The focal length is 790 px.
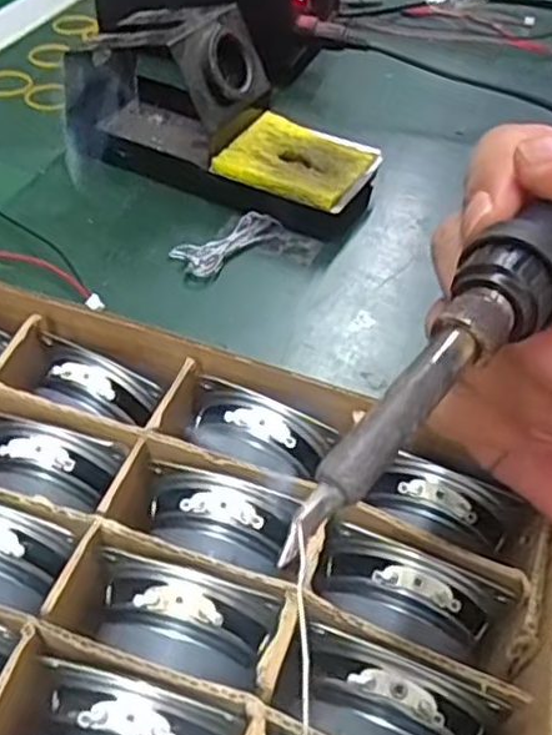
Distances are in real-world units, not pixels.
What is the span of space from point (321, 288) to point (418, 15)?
34.3 centimetres

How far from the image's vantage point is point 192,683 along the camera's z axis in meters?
0.178

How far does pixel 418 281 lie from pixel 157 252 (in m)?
0.125

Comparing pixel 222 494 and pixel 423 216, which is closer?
pixel 222 494

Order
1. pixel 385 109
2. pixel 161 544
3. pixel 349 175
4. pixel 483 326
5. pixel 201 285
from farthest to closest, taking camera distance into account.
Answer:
pixel 385 109 > pixel 349 175 > pixel 201 285 > pixel 161 544 > pixel 483 326

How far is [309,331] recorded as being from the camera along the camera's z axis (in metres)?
0.343

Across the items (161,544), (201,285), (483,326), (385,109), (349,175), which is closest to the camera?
(483,326)

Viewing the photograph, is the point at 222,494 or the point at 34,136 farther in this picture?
the point at 34,136

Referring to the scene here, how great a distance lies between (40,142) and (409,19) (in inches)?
12.90

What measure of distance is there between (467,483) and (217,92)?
0.242 meters

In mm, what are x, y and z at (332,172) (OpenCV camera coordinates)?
(29, -99, 399)

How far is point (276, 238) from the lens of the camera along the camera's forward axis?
1.267ft

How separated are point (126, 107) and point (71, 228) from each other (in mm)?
116

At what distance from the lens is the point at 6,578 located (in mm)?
201

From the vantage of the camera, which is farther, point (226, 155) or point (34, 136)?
point (34, 136)

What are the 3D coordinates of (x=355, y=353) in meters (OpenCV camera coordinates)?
(0.033, -0.006, 0.337)

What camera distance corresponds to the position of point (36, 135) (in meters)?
0.433

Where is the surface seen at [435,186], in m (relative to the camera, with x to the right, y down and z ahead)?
(0.089, -0.103, 0.447)

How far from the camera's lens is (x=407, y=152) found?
1.537 feet

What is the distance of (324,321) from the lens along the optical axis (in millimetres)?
349

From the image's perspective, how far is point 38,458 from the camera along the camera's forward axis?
0.725 feet

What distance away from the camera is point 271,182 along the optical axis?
38.1cm
